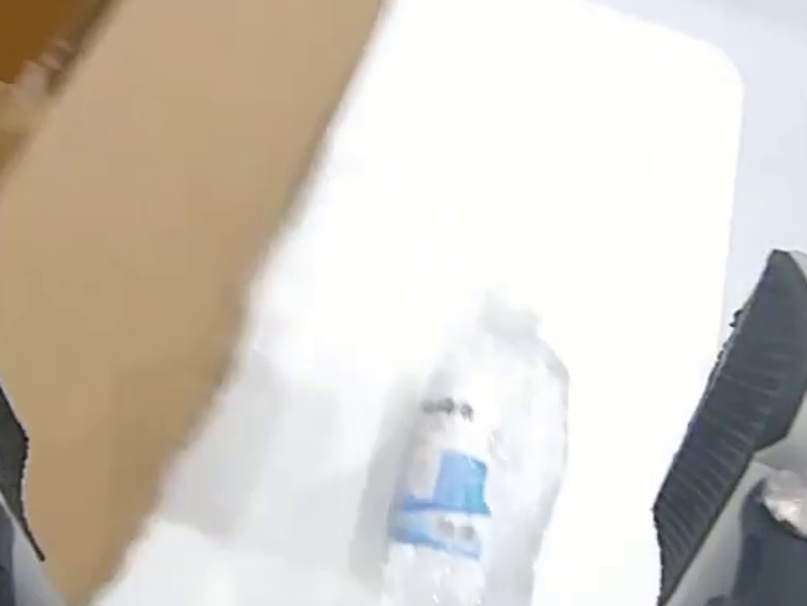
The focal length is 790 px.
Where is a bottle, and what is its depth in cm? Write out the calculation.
Location: (485, 463)
Endpoints: (409, 447), (559, 485)
Apparent span = √((559 - 409)² + (485 - 447)²) = 155 px
Real span ≈ 7.6 cm
Distance from the camera = focal length × real span / apparent span = 790 × 7.6 / 155 = 38.7 cm
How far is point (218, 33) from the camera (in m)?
0.280
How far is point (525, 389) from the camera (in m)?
0.392
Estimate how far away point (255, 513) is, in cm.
39.8
